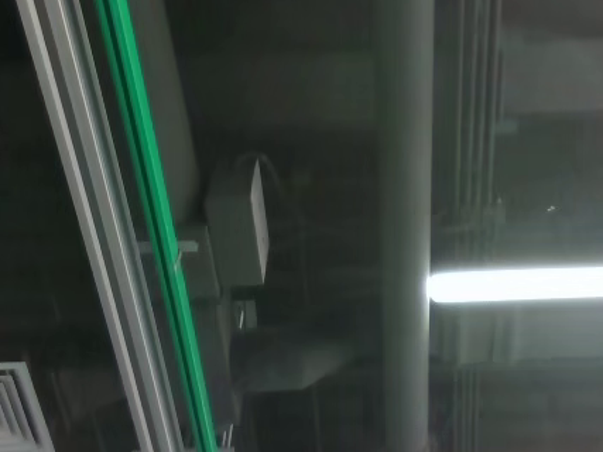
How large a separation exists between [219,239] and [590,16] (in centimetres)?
123.0

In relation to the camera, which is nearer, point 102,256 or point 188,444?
point 102,256

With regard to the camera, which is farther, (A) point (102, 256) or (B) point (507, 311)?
(B) point (507, 311)

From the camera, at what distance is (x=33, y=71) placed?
2361mm

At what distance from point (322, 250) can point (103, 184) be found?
864 mm

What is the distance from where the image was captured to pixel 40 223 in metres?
2.625

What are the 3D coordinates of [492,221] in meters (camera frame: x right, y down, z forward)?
(0.613, -0.016, 2.761)

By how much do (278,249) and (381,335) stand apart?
51.2 centimetres

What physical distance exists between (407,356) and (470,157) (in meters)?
0.772

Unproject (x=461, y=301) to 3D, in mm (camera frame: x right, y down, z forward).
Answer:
(558, 264, 3013)

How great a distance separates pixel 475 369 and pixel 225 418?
95.3 cm

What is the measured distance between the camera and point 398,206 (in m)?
2.616

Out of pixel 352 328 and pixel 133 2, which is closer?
pixel 133 2

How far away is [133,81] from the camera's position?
2108 millimetres

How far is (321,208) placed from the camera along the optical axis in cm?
270.8

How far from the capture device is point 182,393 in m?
2.698

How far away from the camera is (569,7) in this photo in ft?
7.592

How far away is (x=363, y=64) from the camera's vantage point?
2410mm

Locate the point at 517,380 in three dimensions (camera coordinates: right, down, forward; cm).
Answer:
(81.9, 58.6, 328.4)

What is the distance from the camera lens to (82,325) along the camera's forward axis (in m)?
2.825

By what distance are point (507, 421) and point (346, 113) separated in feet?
5.218
